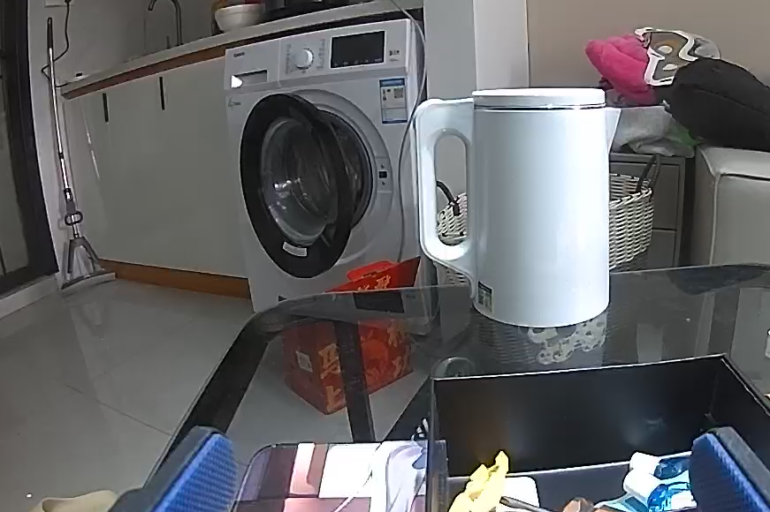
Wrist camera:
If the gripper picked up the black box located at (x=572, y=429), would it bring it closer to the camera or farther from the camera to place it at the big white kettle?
farther
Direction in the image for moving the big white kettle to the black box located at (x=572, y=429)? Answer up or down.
down
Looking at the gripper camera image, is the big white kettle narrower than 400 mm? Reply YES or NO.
YES
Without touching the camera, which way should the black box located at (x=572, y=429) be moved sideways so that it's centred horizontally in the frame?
left
